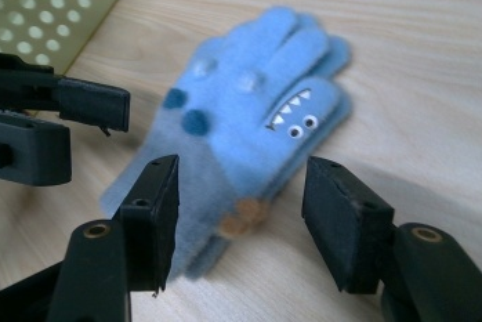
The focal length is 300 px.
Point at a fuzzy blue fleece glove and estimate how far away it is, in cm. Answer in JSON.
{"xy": [256, 104], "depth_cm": 13.9}
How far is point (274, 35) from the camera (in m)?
0.146
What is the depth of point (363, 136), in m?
0.124
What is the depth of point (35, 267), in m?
0.193
